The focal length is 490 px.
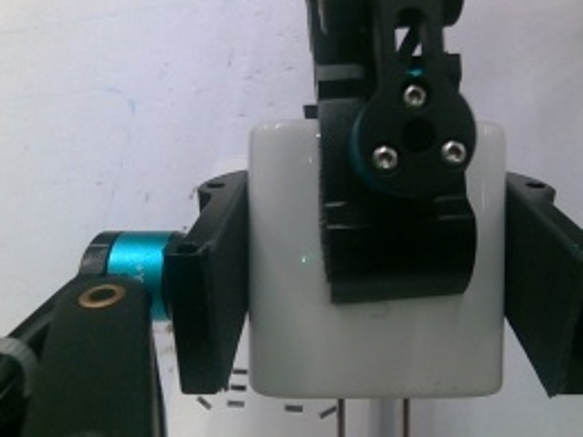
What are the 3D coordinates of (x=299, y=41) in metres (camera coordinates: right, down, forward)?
(0.005, -0.114, 0.311)

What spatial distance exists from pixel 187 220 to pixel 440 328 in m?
0.216

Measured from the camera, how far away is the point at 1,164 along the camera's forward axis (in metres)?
0.347

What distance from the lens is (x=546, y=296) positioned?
0.076 meters

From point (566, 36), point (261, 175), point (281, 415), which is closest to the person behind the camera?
point (261, 175)

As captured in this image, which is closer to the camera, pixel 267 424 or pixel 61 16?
pixel 267 424

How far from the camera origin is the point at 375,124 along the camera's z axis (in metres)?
0.073

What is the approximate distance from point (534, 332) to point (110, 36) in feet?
1.215

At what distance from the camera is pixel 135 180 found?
1.000 feet

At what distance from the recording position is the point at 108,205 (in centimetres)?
30.4

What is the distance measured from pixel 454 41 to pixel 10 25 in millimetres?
358

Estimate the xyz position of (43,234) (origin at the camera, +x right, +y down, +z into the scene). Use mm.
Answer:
(-151, 9, 310)

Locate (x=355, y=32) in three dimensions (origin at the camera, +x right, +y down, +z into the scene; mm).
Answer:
(12, -34, 88)

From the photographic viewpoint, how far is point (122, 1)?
38.1cm

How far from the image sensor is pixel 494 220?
0.085 meters

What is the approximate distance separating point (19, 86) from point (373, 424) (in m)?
0.350

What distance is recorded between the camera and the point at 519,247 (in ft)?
0.274

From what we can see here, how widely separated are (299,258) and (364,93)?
3.2 cm

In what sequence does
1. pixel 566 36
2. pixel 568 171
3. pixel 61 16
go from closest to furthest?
pixel 568 171 < pixel 566 36 < pixel 61 16

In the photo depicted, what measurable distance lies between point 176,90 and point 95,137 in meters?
0.062

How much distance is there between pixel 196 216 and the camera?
282 mm

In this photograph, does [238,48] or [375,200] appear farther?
[238,48]

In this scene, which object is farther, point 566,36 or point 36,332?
point 566,36
